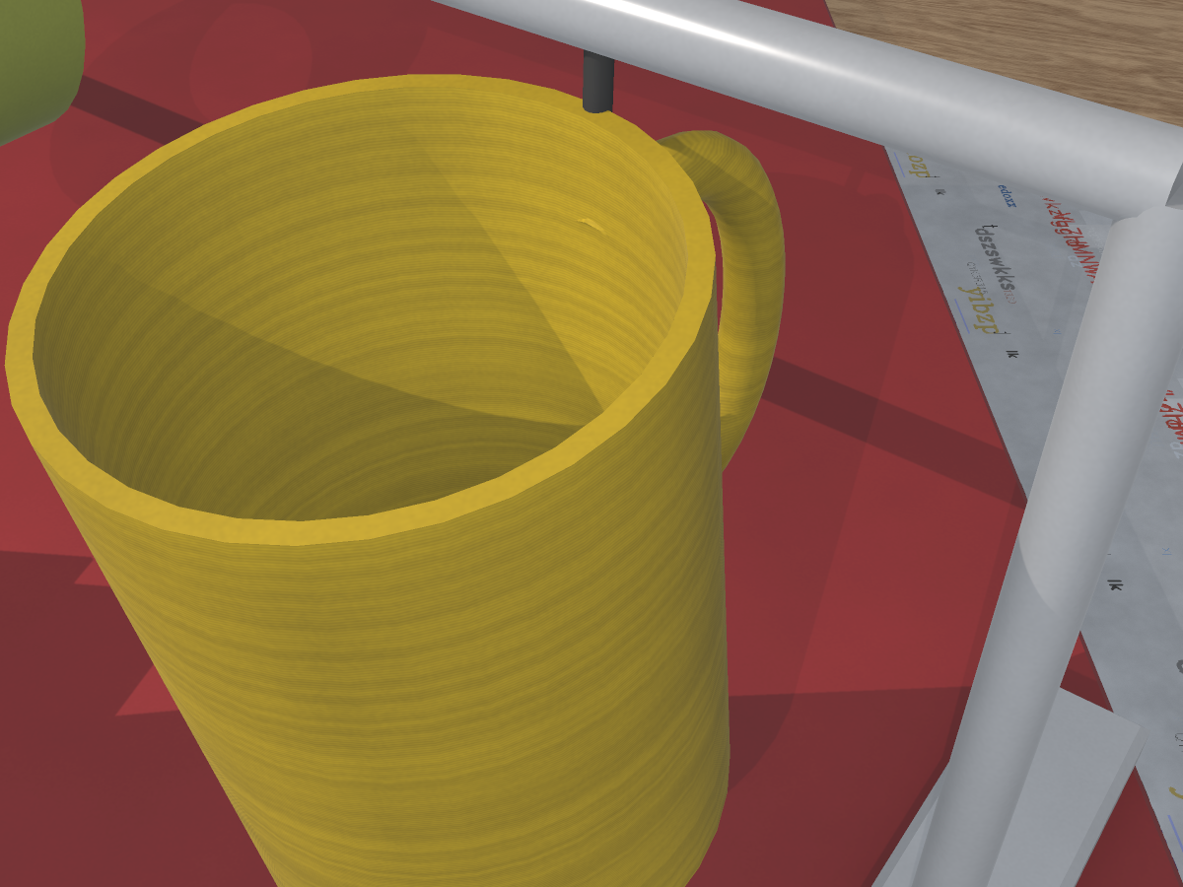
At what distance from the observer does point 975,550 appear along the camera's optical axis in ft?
1.102

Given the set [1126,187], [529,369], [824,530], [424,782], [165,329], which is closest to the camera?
[1126,187]

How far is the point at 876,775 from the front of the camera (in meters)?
0.285

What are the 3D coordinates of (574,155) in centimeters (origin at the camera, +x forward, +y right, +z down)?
(18.1, -0.2, -3.7)

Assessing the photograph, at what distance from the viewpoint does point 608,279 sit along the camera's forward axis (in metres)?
0.193

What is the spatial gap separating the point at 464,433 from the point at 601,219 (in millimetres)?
58

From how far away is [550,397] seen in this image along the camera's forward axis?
22.1cm

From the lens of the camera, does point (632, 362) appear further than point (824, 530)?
No

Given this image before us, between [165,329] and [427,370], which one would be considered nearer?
[165,329]

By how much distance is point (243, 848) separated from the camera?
268 millimetres

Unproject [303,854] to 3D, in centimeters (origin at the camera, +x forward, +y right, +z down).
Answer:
(18.6, -3.8, 5.5)

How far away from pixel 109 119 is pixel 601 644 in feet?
1.318

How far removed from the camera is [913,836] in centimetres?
26.0

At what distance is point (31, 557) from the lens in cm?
32.7

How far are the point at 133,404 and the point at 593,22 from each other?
0.253ft

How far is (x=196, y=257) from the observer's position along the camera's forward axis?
0.187m

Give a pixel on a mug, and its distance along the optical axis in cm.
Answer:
(402, 375), 22.0 cm

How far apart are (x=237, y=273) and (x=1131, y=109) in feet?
6.857
